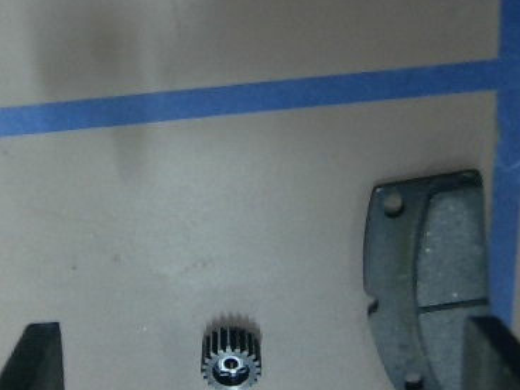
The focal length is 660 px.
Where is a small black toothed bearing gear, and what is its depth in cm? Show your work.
Position in the image: (229, 358)
Edge pixels: (201, 361), (260, 361)
Size in the image = 260 - 201 = 59 px
Physical size ≈ 2.1 cm
Distance from the camera = focal length × physical size / size in the image = 660 × 2.1 / 59 = 23.5 cm
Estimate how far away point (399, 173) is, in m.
0.214
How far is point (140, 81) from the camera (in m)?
0.205
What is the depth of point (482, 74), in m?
0.201
